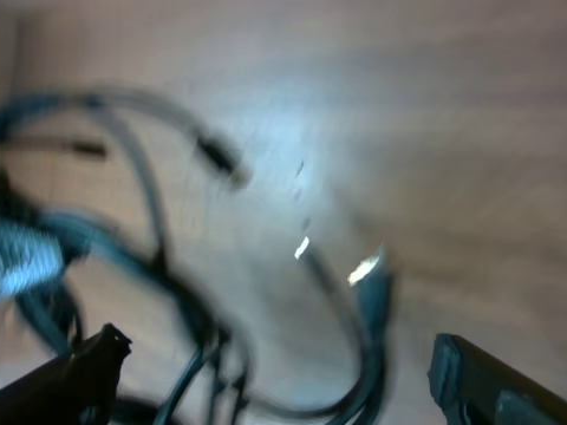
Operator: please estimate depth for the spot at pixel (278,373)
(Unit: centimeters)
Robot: About 37.1 cm
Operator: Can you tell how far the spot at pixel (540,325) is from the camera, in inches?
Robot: About 9.9 in
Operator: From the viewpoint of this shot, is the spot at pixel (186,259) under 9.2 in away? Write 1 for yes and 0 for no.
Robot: 0
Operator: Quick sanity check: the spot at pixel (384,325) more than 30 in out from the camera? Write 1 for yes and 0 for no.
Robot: 0
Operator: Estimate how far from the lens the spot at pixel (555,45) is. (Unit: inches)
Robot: About 10.1 in
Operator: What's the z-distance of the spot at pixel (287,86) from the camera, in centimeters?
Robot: About 38.4 cm
